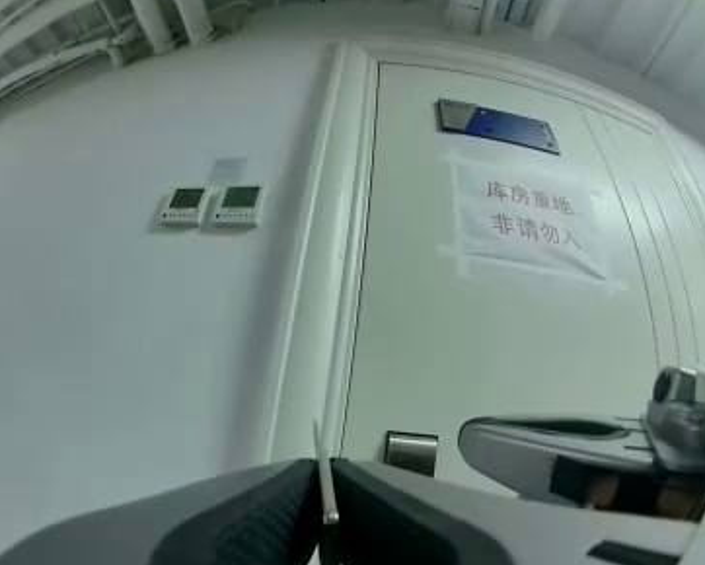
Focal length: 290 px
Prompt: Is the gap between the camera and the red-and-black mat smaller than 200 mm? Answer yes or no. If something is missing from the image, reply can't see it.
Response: can't see it

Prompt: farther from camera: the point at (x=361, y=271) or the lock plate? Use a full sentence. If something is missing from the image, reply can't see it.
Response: Comparing the lock plate and the point at (x=361, y=271), the more distant object is the point at (x=361, y=271).

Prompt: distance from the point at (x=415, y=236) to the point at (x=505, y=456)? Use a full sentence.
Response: The segment joining the point at (x=415, y=236) and the point at (x=505, y=456) has a length of 391 mm.

